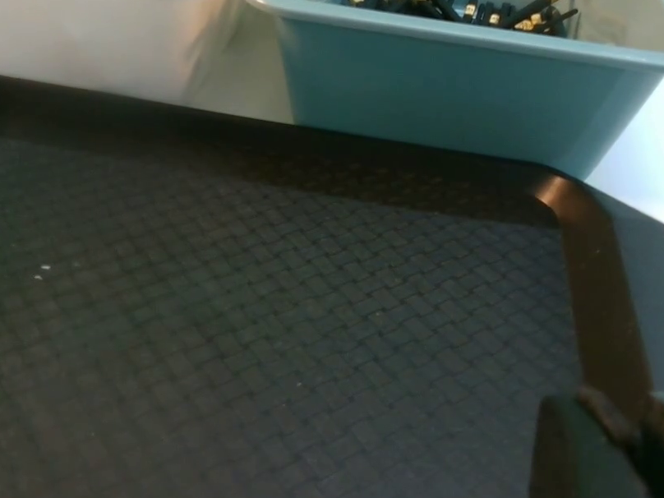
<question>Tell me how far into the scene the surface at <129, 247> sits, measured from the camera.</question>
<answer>roughly 343 mm</answer>
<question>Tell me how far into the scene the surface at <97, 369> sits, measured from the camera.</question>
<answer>roughly 288 mm</answer>
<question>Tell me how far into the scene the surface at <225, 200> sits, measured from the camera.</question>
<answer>roughly 377 mm</answer>
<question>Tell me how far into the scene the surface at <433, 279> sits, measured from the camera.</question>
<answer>roughly 344 mm</answer>
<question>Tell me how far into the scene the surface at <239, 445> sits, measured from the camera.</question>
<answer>roughly 267 mm</answer>
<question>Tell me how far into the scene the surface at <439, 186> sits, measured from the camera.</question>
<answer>roughly 401 mm</answer>
